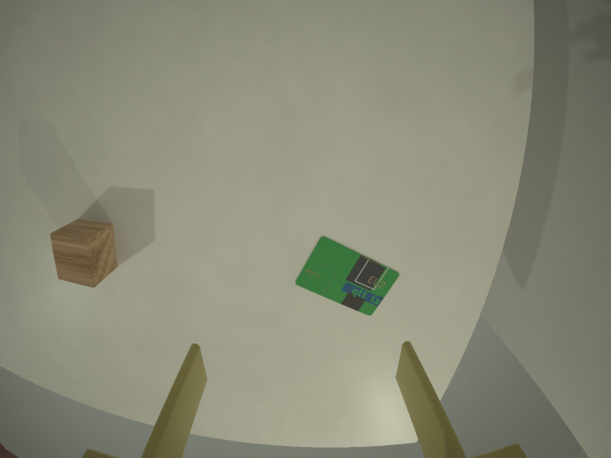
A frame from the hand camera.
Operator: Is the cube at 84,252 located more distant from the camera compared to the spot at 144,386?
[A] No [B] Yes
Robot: A
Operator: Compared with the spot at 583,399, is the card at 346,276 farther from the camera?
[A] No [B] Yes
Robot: A
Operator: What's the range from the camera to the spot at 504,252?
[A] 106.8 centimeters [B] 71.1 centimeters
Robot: B
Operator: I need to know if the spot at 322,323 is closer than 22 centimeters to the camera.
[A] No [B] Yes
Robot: A
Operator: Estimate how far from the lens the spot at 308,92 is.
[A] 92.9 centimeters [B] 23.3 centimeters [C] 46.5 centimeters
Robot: B
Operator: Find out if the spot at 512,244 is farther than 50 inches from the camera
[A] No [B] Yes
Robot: A
